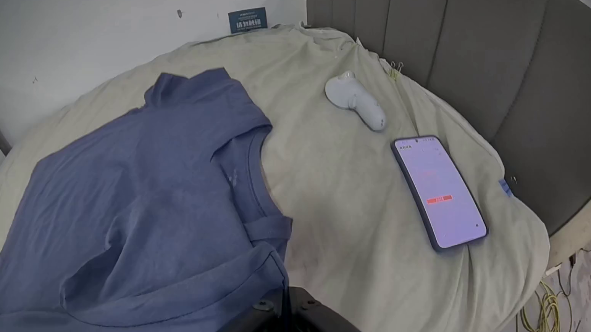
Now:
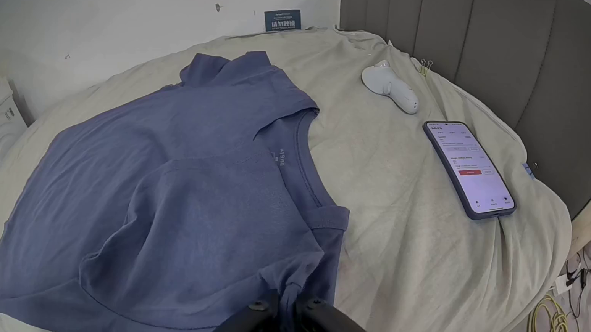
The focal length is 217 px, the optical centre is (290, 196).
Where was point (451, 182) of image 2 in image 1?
[418, 211]
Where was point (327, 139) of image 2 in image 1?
[286, 177]
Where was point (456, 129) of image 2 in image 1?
[427, 145]
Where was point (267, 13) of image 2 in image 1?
[231, 14]
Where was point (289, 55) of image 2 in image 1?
[250, 67]
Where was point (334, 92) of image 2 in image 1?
[294, 114]
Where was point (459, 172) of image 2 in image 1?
[427, 201]
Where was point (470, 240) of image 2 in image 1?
[433, 277]
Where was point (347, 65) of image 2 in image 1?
[311, 75]
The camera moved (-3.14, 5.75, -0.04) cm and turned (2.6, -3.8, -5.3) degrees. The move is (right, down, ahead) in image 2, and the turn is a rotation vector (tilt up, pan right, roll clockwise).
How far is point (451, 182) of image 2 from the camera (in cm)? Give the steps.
In image 1: (418, 211)
Lens distortion: too large to triangulate
Depth ≈ 20.4 cm
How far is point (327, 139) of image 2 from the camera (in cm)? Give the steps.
In image 1: (286, 177)
Lens distortion: small
With the camera's turn undone = (286, 177) rotated by (-2.6, 3.8, 5.3) degrees = (302, 187)
Disparity in y = 187 − 139 = 48 px
Pixels from centre = 187 − 196 = -9 px
Depth = (focal length × move down − pixels from centre × move ahead) / disparity = (217 × 5.75 − (-9) × (-0.04)) / 48 = (1247.75 − 0.36) / 48 = 1247.39 / 48 = 26.0 cm
